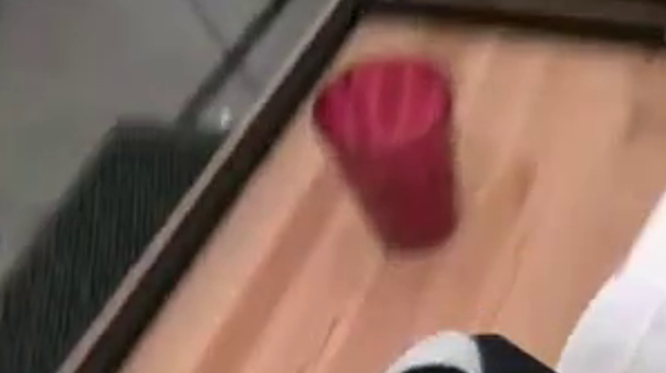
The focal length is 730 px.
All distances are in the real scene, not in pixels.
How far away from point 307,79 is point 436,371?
0.58 m

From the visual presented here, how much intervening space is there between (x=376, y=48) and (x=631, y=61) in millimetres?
223

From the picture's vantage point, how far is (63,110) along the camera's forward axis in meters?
2.30

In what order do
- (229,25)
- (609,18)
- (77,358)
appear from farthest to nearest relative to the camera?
(229,25), (609,18), (77,358)

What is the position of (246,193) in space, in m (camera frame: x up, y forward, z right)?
(-0.006, 0.588, -0.066)

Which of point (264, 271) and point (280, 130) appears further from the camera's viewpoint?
point (280, 130)

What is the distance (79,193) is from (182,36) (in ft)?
4.92

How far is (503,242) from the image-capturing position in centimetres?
49.2

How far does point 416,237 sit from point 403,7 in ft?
0.91

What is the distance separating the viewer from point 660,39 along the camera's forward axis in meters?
0.57

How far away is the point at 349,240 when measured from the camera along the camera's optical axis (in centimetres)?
52.9

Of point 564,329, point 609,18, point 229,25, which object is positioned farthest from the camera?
point 229,25

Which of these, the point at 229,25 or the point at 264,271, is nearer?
the point at 264,271

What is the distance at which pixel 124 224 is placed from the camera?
92.5cm

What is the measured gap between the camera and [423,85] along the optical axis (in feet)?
1.53

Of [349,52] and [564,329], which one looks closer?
[564,329]

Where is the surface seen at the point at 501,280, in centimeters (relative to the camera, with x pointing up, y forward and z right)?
(-6.3, 47.3, 11.3)

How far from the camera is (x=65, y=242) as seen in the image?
93.4 centimetres

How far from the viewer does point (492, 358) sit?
92 mm

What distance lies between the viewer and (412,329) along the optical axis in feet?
1.53

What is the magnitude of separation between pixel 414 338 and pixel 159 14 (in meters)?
2.25

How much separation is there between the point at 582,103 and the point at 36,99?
2136mm

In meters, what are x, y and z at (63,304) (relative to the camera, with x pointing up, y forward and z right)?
(-0.139, 0.863, -0.309)
